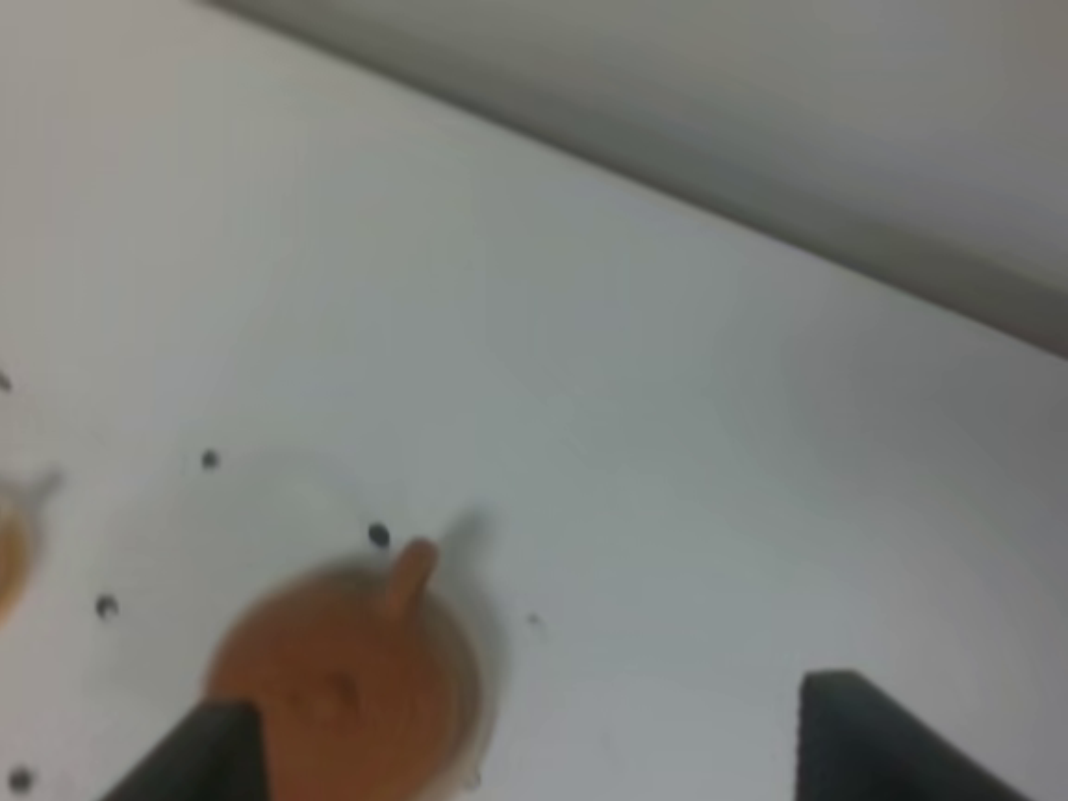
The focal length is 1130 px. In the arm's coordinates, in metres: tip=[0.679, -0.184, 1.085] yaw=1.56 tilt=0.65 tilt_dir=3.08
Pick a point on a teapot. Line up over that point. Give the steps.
Teapot: at (347, 694)
Going straight down, the gripper lands at: (427, 740)
Error right in the image ≈ -0.027 m
Error up in the image ≈ 0.015 m
Image right, in the arm's axes = (cos(yaw), sin(yaw)) = (cos(1.56), sin(1.56)) = (0.011, 1.000)
Image up, in the arm's axes = (-sin(yaw), cos(yaw)) = (-1.000, 0.011)
Move = error right × image right + error up × image up = -0.027 × (0.011, 1.000) + 0.015 × (-1.000, 0.011) = (-0.015, -0.027) m
Target = tip + move = (0.679, -0.184) + (-0.015, -0.027) = (0.664, -0.211) m
Length of the move = √((-0.015)² + (-0.027)²) = 0.031 m
Lined up before moving (within 0.02 m)? 0.031 ≥ 0.02, so no
